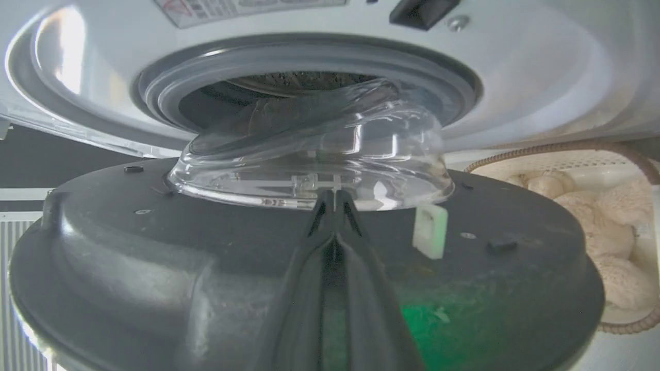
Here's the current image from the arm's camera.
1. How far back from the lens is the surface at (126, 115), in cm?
26.4 centimetres
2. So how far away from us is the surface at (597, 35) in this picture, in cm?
10.9 centimetres
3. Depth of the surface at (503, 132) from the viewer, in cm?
28.9 centimetres
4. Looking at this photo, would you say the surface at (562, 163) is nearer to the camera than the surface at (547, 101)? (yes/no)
no
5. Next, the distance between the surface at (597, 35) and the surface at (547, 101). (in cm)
9.8 centimetres
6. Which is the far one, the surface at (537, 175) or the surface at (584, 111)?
the surface at (537, 175)
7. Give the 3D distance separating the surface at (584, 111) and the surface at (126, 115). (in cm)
43.8 centimetres
